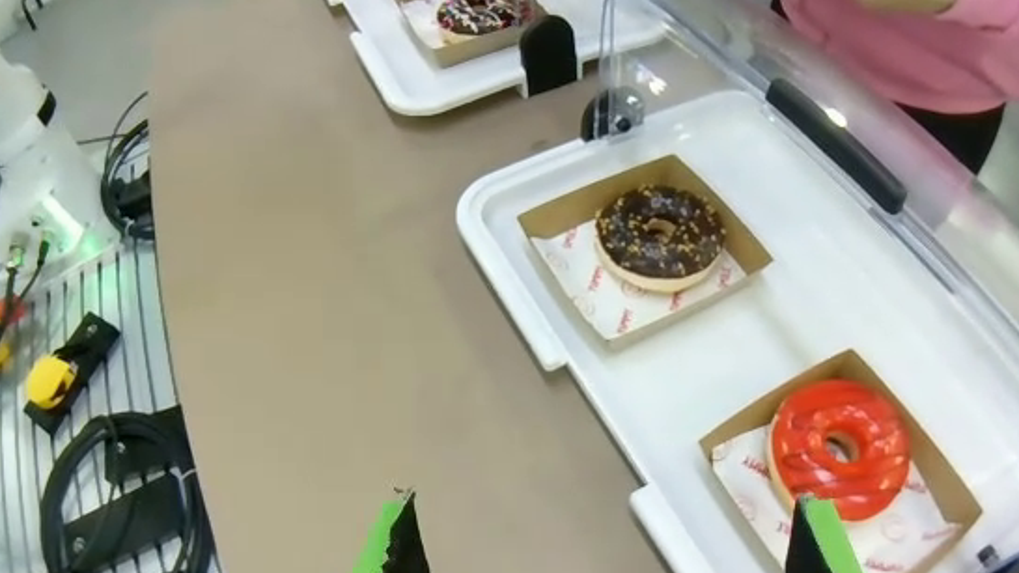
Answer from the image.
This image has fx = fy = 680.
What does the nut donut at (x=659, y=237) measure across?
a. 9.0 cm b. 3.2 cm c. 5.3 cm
a
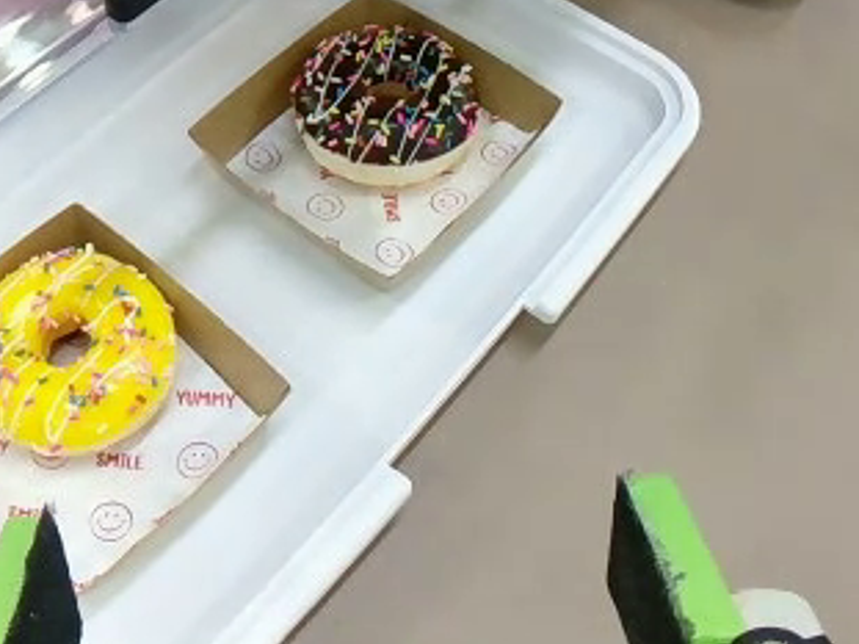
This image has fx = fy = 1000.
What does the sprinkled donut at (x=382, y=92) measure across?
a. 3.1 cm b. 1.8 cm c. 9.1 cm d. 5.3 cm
c
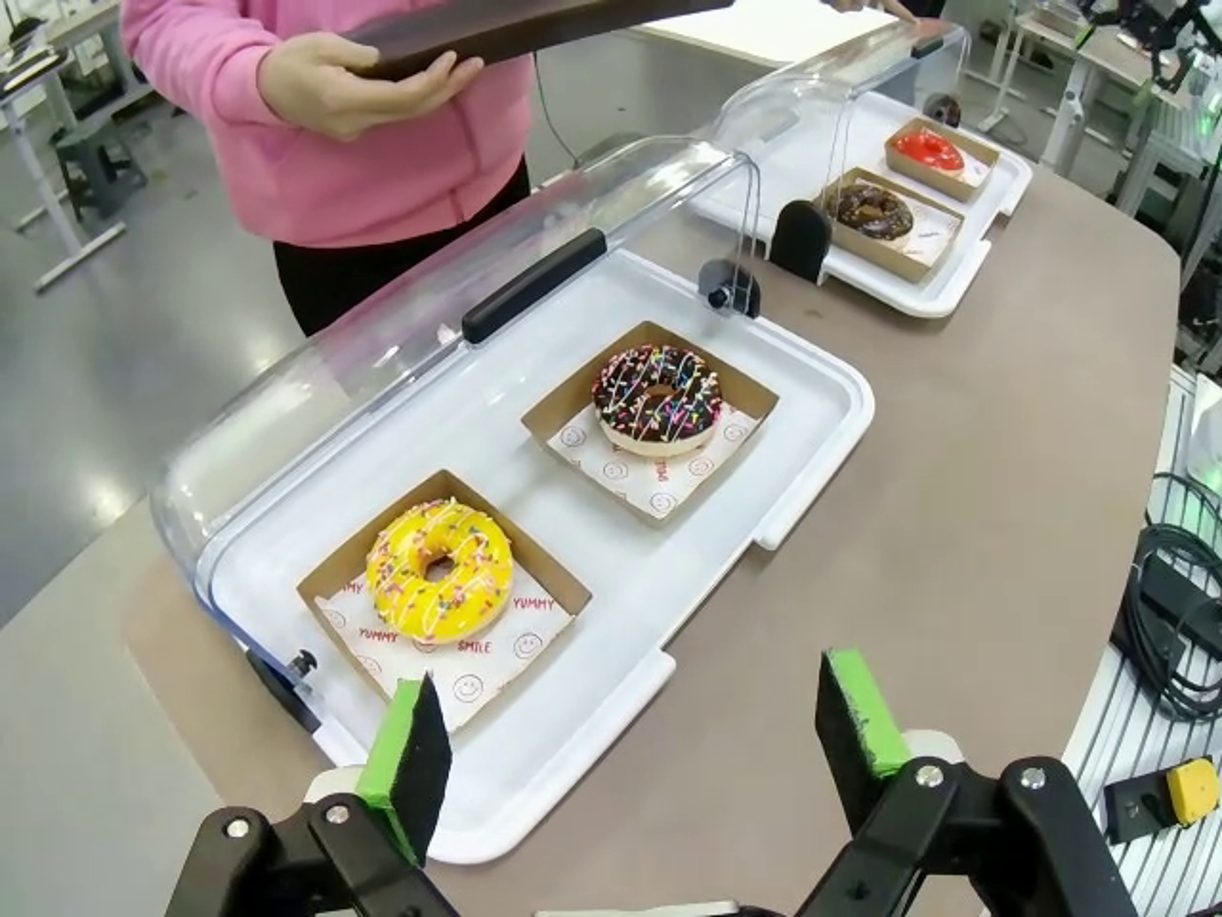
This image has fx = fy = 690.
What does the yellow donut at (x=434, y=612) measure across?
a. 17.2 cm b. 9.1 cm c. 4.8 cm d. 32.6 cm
b
